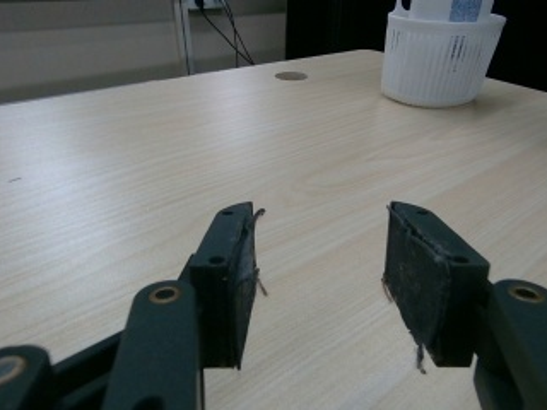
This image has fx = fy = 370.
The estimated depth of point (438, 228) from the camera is 8.4 cm.
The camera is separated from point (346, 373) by 15.2 cm.
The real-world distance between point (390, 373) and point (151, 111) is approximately 36.3 cm.
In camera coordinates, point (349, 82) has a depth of 53.6 cm.
